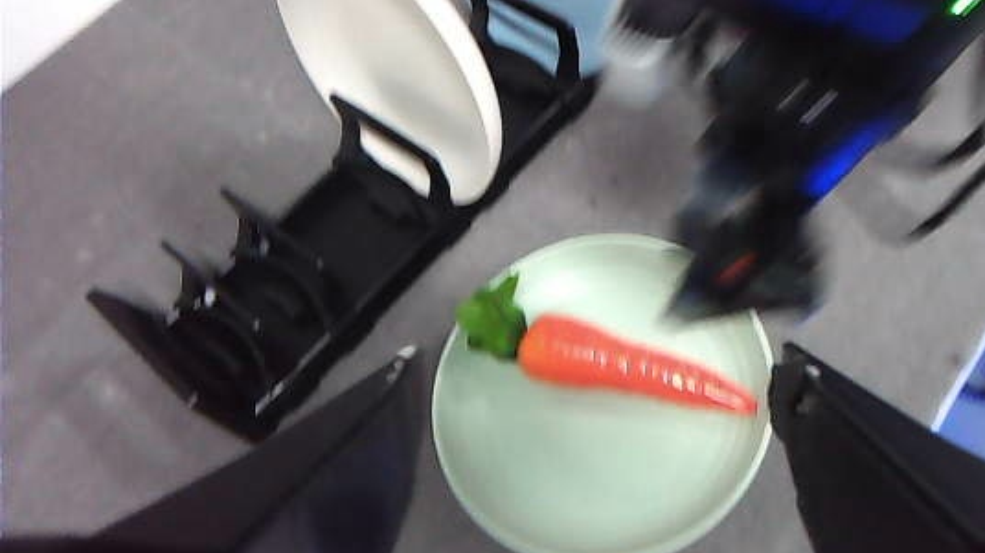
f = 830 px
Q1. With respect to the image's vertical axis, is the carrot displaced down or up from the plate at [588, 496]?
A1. Up.

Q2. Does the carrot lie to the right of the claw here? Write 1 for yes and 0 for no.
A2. 1

